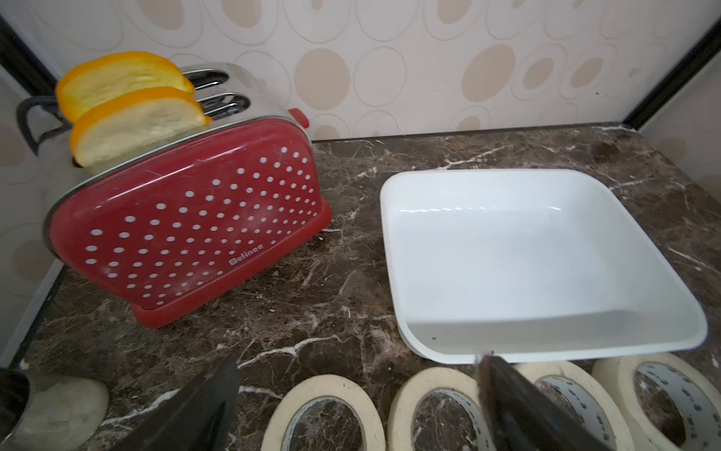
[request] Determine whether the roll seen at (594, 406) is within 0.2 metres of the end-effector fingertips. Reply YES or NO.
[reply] NO.
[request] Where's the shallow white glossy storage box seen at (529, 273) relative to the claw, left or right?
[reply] My answer: right.
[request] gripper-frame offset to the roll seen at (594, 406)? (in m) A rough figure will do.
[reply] The TCP reaches the roll seen at (594, 406) after a tool-frame translation of 0.25 metres to the right, 0.19 metres down and 0.09 metres forward.
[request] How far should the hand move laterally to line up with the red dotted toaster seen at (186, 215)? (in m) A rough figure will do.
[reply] Looks like 0.16 metres to the left.
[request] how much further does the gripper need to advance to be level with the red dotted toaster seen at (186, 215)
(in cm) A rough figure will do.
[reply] 15 centimetres in the pointing direction.
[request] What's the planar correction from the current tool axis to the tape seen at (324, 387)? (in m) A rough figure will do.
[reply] Aligning the claw with the tape seen at (324, 387) in the gripper's own frame takes 0.03 metres to the left and 0.17 metres down.
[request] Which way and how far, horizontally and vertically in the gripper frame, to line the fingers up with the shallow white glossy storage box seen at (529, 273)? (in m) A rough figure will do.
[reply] Move 0.26 metres to the right and 0.14 metres down.
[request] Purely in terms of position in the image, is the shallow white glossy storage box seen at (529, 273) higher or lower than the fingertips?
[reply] In the image, the shallow white glossy storage box seen at (529, 273) appears higher than the fingertips.
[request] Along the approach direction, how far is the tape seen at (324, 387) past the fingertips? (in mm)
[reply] About 100 millimetres along the axis.
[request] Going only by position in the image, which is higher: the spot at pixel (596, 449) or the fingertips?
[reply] The fingertips are higher in the image.
